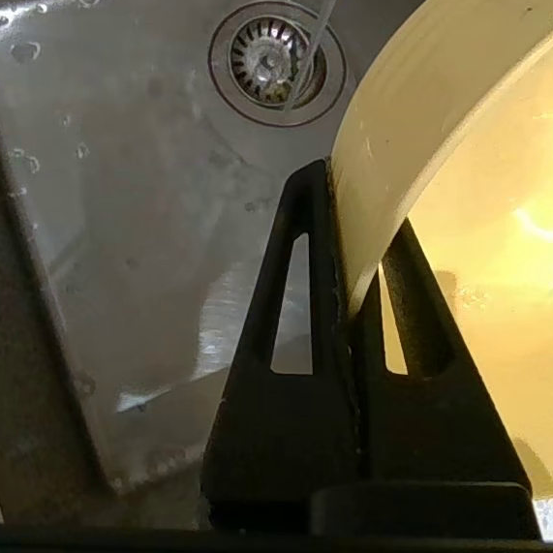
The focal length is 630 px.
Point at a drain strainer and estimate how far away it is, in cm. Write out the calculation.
Pixel: (258, 47)
Endpoints: (209, 63), (344, 63)
Apparent span = 344 - 209 = 135 px
Real span ≈ 11.9 cm
Distance from the camera = focal length × real span / apparent span = 630 × 11.9 / 135 = 55.5 cm
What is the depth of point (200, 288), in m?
0.486
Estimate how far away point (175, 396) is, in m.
0.459
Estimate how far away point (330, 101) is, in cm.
54.9
